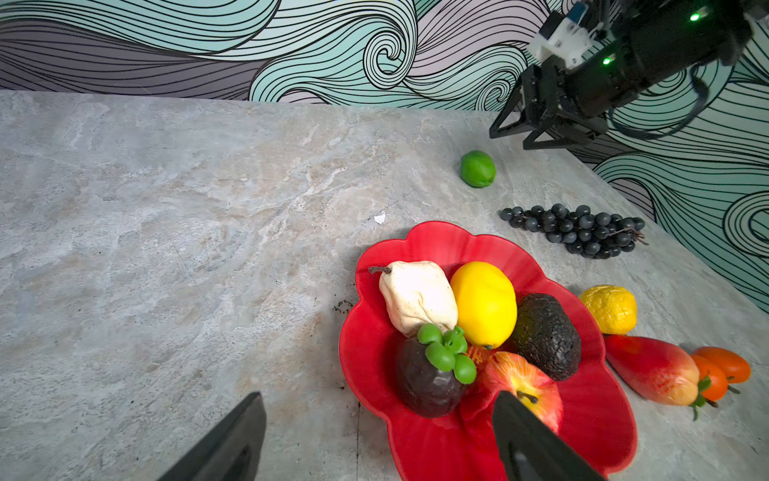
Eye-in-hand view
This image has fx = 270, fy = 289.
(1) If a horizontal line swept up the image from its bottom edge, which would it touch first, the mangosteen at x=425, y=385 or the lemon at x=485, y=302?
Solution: the mangosteen
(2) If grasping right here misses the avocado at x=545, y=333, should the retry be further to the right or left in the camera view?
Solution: right
